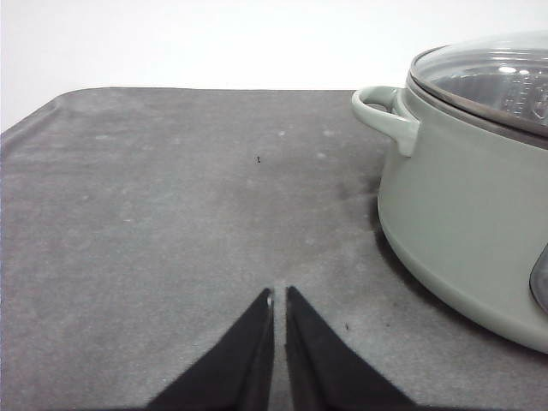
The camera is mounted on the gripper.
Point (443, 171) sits 227 millimeters from the camera.
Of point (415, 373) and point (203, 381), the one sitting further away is point (415, 373).
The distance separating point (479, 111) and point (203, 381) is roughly 191 millimeters.
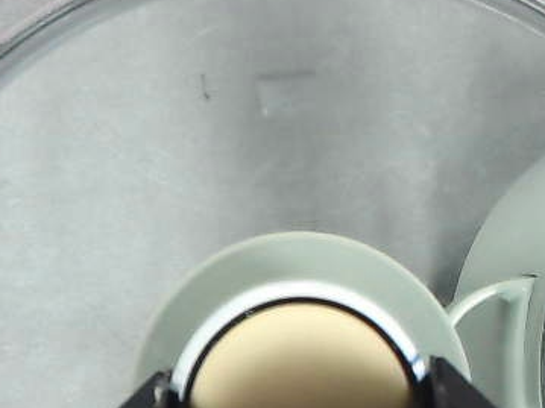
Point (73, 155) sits 385 millimeters from the camera.
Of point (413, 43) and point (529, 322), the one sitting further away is point (413, 43).
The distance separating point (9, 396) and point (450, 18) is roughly 315 millimeters.
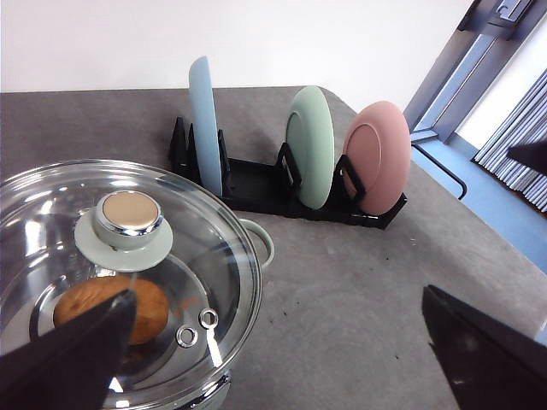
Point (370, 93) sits 1374 millimeters from the camera.
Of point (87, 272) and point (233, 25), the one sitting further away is point (233, 25).
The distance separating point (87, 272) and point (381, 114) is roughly 481 millimeters.
